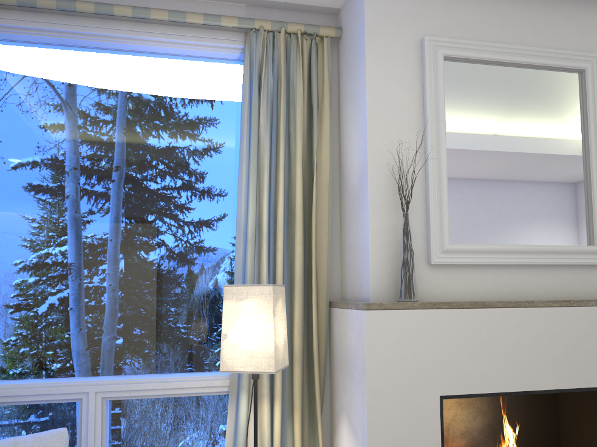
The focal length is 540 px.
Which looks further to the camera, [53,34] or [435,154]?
[53,34]

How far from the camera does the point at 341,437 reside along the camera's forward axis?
2.20 meters

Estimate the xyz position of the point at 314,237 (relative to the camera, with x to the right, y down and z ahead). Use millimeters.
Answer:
(72, 62, 2363)

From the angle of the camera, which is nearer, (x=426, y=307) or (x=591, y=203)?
(x=426, y=307)

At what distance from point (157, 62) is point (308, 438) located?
5.94 feet

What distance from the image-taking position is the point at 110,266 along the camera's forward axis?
2.33 m

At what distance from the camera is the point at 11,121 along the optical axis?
2.32m

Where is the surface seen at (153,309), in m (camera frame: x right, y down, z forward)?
(-0.64, 0.38, 2.35)

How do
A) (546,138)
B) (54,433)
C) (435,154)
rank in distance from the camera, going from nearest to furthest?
(54,433)
(435,154)
(546,138)

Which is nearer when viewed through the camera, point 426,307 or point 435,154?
point 426,307

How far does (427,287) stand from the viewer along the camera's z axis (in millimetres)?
2143

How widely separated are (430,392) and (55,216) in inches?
67.0

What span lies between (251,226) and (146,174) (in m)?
0.54

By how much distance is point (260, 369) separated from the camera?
1897 millimetres

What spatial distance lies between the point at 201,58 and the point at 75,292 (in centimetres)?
120

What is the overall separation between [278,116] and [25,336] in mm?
1426

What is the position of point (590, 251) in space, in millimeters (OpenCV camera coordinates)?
(1242, 120, 2287)

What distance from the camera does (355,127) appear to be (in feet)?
7.60

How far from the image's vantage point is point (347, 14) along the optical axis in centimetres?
246

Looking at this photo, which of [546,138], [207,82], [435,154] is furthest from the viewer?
[207,82]

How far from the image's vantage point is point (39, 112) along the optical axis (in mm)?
2353

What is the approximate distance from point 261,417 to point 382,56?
1578mm

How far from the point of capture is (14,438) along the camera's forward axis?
173 cm
